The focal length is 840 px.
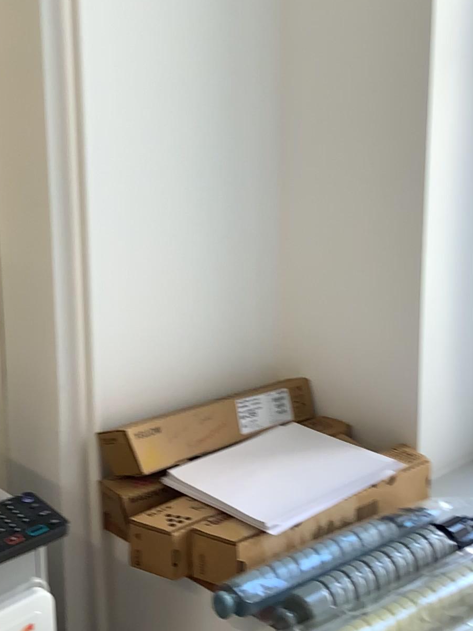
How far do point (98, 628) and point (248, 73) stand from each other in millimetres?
983

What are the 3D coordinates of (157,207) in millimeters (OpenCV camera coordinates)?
(-130, -178, 1370)

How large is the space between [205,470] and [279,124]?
653 mm

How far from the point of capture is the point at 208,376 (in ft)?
5.02

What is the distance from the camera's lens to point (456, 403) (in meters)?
1.58

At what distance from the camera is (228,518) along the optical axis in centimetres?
120

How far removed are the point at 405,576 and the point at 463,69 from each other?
0.82m

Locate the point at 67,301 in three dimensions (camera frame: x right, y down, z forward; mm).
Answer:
(-257, -21, 1260)

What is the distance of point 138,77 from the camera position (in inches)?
50.8

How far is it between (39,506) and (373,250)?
0.75 meters

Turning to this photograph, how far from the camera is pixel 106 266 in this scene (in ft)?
4.32

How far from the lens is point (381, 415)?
1537 mm

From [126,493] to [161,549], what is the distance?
0.11 metres

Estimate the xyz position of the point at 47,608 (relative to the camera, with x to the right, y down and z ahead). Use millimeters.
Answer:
(-229, 353, 1030)

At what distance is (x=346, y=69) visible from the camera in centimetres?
145

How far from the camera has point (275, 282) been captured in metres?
1.62

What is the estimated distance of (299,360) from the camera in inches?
64.7
